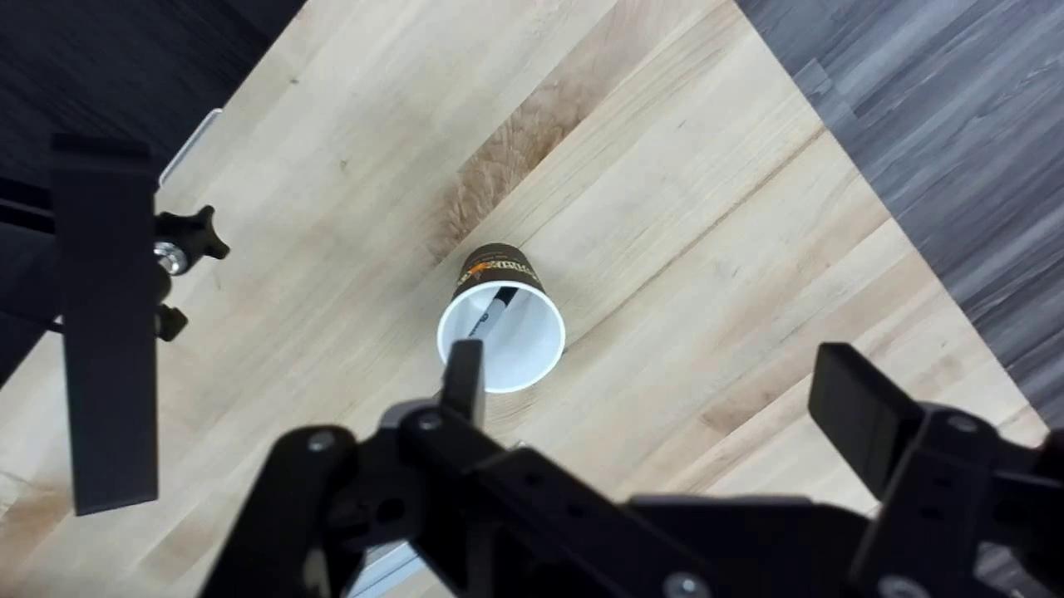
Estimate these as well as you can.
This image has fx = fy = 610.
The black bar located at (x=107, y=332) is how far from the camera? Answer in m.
It's 0.259m away.

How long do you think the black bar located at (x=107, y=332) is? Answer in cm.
16.7cm end to end.

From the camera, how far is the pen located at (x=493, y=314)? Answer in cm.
Somewhere near 45.7cm.

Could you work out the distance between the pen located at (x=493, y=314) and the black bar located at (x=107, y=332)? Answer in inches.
roughly 9.8in

